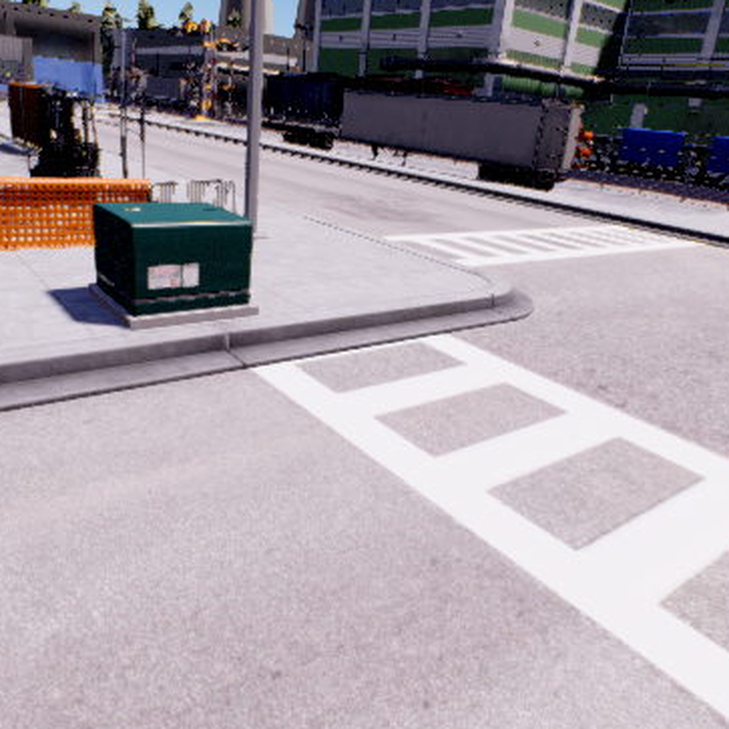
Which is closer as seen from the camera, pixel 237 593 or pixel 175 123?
pixel 237 593

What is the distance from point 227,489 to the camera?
184 inches

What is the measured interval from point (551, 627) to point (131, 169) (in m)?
19.6

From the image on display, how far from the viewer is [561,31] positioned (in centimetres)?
5008

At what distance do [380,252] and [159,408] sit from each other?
22.2ft

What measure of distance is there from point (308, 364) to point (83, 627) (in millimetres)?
3960

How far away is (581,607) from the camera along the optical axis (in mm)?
3870

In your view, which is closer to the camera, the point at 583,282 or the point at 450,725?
the point at 450,725

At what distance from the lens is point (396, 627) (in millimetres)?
3590

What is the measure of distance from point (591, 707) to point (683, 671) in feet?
2.13

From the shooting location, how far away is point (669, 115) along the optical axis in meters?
45.5

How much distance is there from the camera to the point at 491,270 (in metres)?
12.4

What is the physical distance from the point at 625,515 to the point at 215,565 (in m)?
2.99

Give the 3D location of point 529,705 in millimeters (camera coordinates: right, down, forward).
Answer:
(805, 1656, 3195)

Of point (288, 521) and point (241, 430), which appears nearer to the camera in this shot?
point (288, 521)

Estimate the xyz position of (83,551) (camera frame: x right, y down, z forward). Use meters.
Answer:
(-1.69, 1.11, 3.93)

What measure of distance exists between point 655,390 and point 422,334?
2.81 meters

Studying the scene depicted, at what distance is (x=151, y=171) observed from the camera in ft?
65.0

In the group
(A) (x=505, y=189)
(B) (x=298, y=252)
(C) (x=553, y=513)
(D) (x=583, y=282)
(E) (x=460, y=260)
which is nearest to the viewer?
(C) (x=553, y=513)

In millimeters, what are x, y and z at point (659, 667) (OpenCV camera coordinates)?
(1583, 1615, 3493)

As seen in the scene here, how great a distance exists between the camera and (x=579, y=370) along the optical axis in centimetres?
763

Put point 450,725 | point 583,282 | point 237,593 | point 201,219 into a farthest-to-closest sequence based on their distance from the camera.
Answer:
point 583,282 → point 201,219 → point 237,593 → point 450,725

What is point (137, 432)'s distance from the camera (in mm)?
5303
